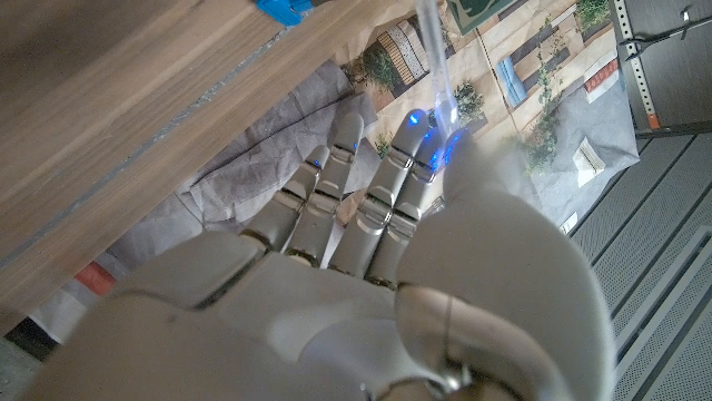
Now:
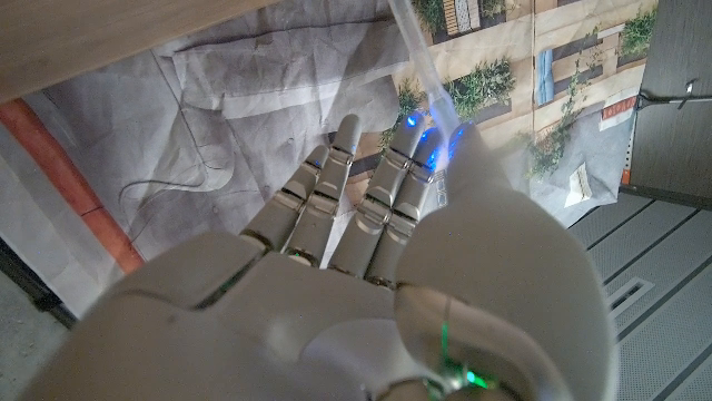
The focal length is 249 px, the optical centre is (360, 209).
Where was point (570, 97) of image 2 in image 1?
[544, 87]
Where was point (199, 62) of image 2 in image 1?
[210, 186]
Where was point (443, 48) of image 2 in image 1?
[405, 98]
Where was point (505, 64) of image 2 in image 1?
[468, 85]
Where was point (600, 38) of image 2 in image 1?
[555, 26]
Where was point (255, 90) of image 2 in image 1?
[257, 191]
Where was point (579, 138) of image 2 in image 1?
[569, 119]
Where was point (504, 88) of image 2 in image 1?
[474, 106]
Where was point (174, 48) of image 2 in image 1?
[189, 183]
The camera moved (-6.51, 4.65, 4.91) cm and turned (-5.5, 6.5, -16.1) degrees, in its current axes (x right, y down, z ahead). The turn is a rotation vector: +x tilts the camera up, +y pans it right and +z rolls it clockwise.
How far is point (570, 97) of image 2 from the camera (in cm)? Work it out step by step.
Same point in image 1: (544, 87)
Lens distortion: small, but non-square pixels can throw off triangulation
Depth: about 70.5 cm
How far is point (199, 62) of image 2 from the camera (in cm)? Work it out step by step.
Same point in image 1: (210, 186)
Lens distortion: small, but non-square pixels can throw off triangulation
Depth: about 42.3 cm
